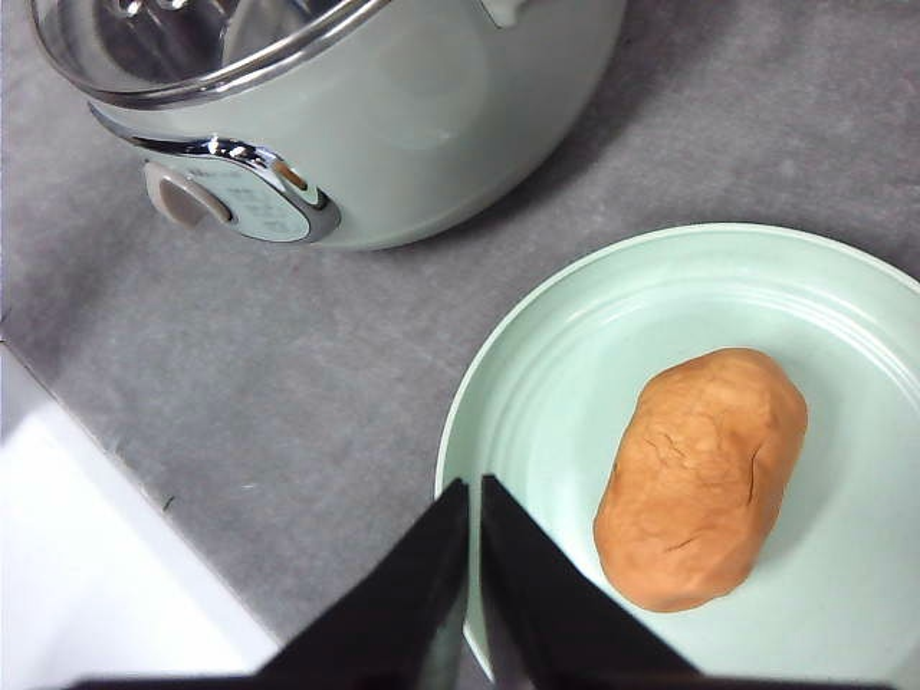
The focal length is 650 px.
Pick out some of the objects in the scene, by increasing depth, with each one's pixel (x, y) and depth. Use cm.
- orange clay lump: [710, 446]; 19.9 cm
- light green plate: [544, 406]; 27.5 cm

